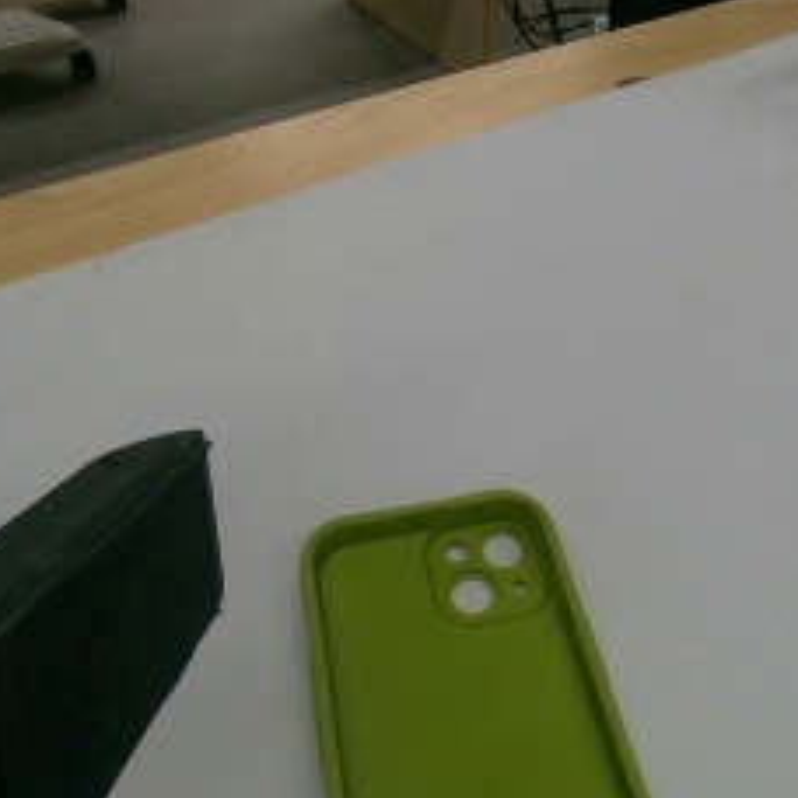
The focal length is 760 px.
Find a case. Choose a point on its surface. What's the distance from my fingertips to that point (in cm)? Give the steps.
Where the fingertips would meet: at (562, 463), depth ≈ 11.4 cm
Case: at (463, 691), depth ≈ 20.8 cm
Forward = object depth - fingertip depth = 20.8 - 11.4 = 9.4 cm
Right of the fingertips ≈ -1.9 cm
Down from the fingertips ≈ 6.9 cm
Straight-line distance = sqrt(forward^2 + right^2 + down^2) = sqrt(9.4^2 + (-1.9)^2 + 6.9^2) = 11.8 cm
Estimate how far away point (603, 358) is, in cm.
30.1
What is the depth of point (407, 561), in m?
0.232
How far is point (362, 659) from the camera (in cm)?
21.2
